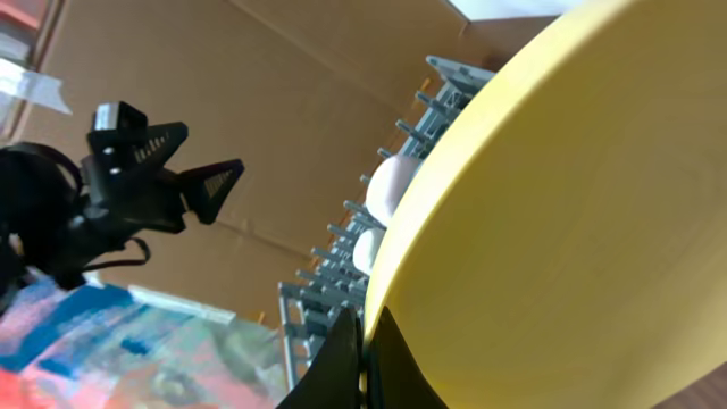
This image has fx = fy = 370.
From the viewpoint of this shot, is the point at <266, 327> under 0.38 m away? no
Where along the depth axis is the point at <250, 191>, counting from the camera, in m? 0.747 m
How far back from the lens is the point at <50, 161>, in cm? 35.1 cm
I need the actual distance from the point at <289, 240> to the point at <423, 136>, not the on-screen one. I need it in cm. 38.8 cm
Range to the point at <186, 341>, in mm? 861 mm
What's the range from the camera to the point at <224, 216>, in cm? 75.5 cm
